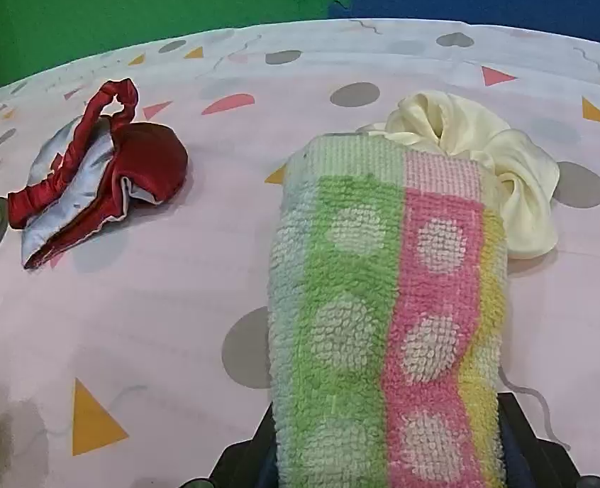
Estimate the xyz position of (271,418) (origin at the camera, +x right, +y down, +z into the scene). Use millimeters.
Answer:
(-8, 40, 97)

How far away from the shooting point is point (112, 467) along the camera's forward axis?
0.400ft

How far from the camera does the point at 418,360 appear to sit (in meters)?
0.094

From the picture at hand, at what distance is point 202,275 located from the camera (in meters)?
0.175

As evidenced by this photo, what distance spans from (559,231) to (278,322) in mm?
125

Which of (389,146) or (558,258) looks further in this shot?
(558,258)

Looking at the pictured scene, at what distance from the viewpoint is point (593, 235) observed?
150 mm

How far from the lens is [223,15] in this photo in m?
0.439

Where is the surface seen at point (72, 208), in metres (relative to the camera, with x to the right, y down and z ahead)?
(-0.116, -0.020, 0.199)

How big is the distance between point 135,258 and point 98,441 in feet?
0.279

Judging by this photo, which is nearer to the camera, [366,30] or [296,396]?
[296,396]

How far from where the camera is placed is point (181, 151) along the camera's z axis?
0.740 ft

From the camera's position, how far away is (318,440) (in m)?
0.084

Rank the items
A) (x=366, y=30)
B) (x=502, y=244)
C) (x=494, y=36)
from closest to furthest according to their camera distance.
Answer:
1. (x=502, y=244)
2. (x=494, y=36)
3. (x=366, y=30)

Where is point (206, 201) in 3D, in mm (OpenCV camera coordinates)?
(-46, -21, 210)

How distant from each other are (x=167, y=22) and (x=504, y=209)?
475 millimetres

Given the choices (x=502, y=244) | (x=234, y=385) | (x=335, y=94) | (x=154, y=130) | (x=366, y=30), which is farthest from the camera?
(x=366, y=30)

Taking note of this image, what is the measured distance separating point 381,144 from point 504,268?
1.90 inches

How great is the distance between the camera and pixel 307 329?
96 mm

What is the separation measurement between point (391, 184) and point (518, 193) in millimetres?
60

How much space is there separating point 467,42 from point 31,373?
36.4 cm

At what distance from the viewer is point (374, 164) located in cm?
11.3
